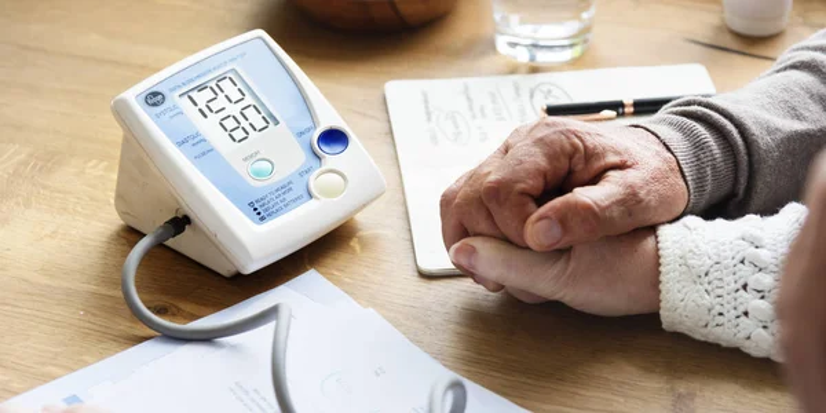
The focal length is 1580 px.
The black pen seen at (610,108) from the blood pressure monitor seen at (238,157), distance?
About 23.9 cm.

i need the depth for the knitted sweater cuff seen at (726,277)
About 78.2 cm.

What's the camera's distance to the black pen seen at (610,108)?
About 94.6 cm.

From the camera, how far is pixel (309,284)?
About 82.8 cm.

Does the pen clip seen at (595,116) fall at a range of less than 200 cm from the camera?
Yes.

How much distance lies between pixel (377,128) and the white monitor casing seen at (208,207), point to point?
About 16.7 cm.

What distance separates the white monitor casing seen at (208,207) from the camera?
About 81.0 cm.

